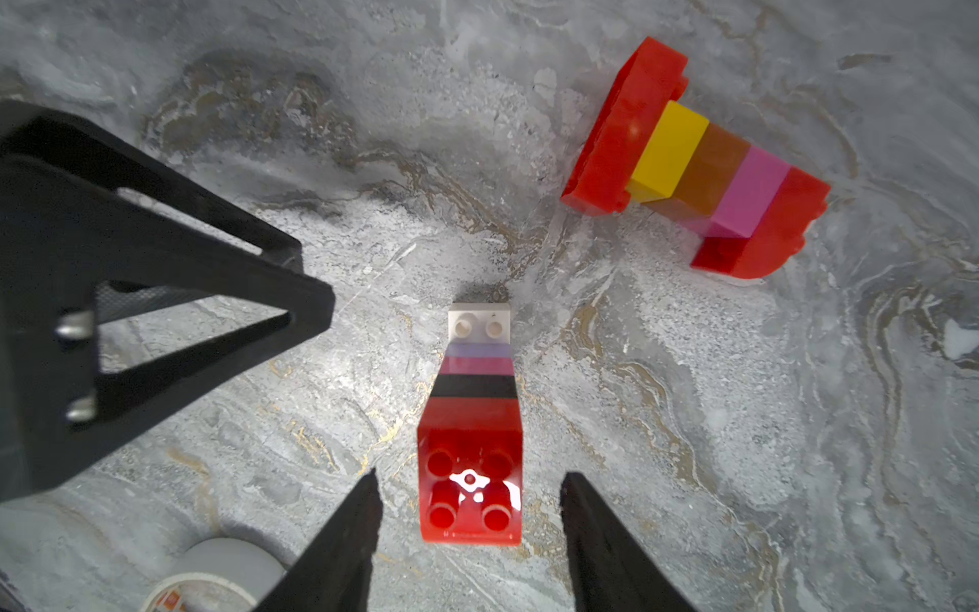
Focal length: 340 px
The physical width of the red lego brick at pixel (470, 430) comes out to 31 mm.
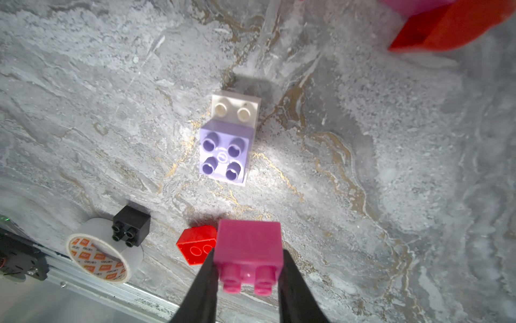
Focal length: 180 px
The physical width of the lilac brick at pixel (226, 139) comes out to 30 mm.
